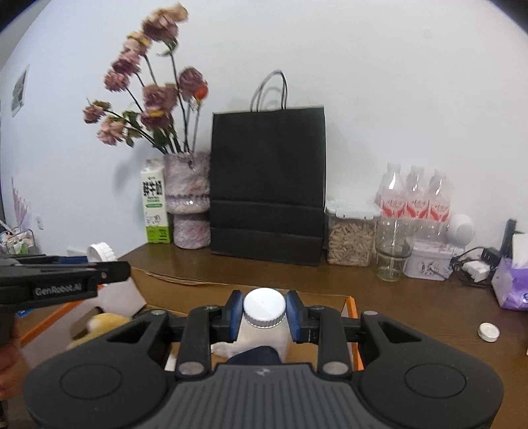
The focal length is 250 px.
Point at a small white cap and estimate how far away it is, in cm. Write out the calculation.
Pixel: (264, 304)
Opposite edges: (264, 287), (264, 328)
Apparent size = 328 - 287 = 41 px
Physical size ≈ 2.1 cm
Depth = focal length · physical size / apparent size = 250 · 2.1 / 41 = 12.8 cm
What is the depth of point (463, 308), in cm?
32.0
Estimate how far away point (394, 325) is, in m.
0.08
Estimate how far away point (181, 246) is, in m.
0.61
